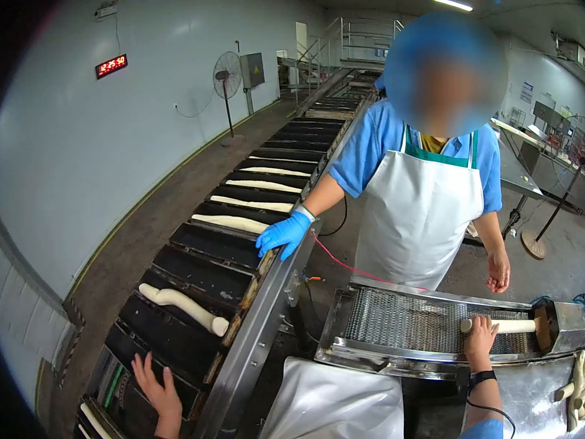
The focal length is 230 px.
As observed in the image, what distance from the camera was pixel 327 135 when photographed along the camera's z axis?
4.217 ft

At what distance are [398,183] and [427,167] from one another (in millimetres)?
89

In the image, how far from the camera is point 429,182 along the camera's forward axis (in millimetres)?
474

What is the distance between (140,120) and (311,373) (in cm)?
331.9

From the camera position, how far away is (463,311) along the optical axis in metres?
0.491

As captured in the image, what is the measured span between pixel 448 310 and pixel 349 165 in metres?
0.527

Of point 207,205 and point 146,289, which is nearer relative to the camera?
point 146,289

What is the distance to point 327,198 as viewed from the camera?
2.086ft

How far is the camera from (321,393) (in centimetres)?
49.2

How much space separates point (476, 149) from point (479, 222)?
238mm

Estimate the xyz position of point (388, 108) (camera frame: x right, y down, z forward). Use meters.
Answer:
(0.235, -0.286, 0.486)

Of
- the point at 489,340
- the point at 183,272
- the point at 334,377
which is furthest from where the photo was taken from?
the point at 183,272

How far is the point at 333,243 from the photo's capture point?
5.465ft

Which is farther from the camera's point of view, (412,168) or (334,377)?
(334,377)

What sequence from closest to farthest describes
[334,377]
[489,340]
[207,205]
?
[489,340], [334,377], [207,205]

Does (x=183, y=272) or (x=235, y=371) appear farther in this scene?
(x=183, y=272)

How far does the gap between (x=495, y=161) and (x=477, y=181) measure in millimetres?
95

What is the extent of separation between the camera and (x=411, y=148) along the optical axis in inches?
19.19

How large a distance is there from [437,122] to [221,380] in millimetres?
856

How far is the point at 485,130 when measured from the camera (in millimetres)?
394

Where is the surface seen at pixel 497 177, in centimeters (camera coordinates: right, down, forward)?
(57.3, -13.0, 43.2)

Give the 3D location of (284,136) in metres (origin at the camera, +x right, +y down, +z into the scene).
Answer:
(-0.054, -0.473, 1.229)

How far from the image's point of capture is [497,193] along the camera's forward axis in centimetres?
45.2
